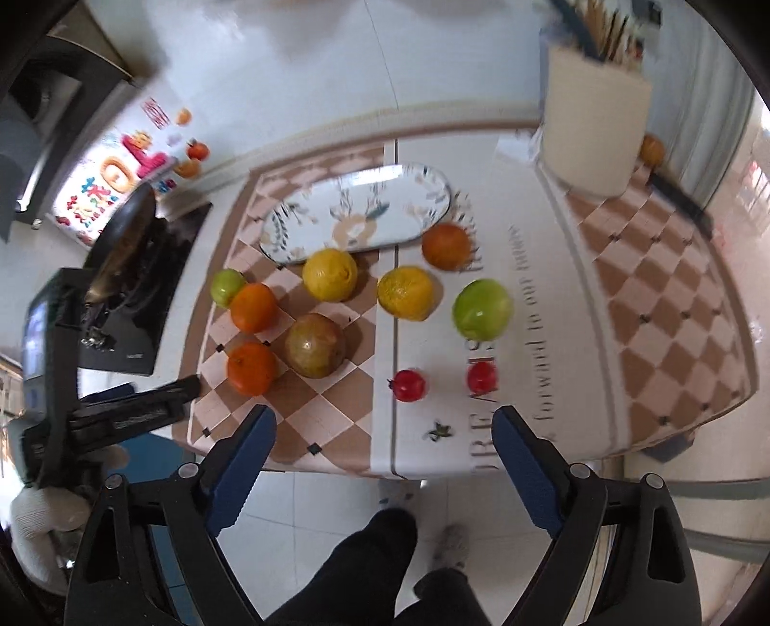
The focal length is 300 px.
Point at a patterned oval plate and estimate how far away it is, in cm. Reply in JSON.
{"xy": [378, 207], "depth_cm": 40.1}
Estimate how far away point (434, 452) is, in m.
0.264
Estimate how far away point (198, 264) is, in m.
0.475
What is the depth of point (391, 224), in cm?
38.1
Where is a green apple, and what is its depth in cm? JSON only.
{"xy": [482, 309], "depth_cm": 26.4}
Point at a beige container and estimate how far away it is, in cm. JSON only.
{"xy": [578, 116], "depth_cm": 24.2}
